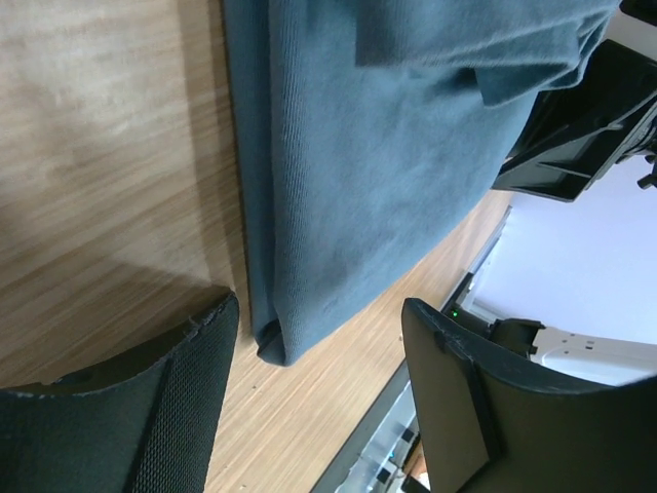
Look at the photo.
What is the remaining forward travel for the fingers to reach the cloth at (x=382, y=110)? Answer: ~1.9 in
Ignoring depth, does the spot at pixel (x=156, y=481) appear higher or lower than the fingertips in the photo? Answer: lower
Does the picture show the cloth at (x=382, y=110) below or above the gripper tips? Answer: above
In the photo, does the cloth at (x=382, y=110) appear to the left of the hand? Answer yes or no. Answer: no
